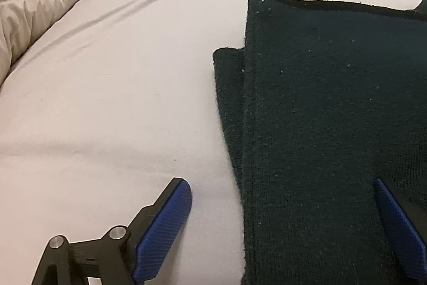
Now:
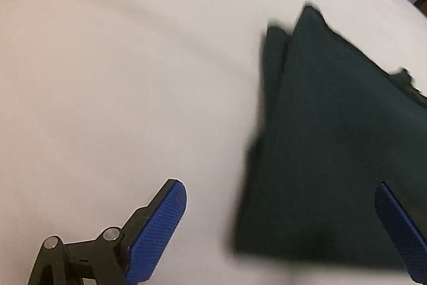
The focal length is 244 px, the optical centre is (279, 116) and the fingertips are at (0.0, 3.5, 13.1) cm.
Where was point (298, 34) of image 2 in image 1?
[251, 38]
